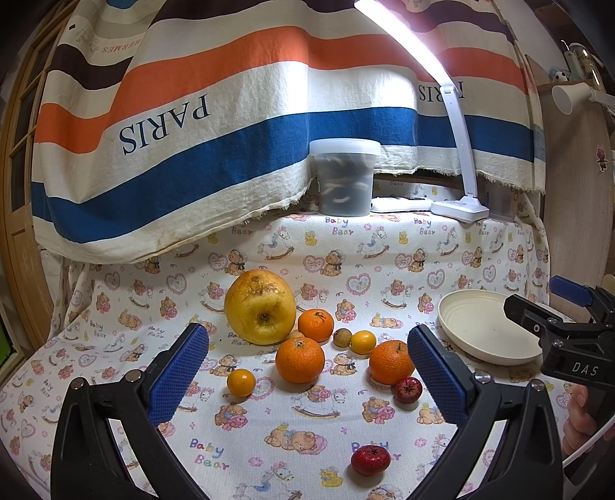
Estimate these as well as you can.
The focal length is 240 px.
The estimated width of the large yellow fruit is 8cm.
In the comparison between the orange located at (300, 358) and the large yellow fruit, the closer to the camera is the orange.
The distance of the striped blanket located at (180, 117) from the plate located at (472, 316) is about 50cm.
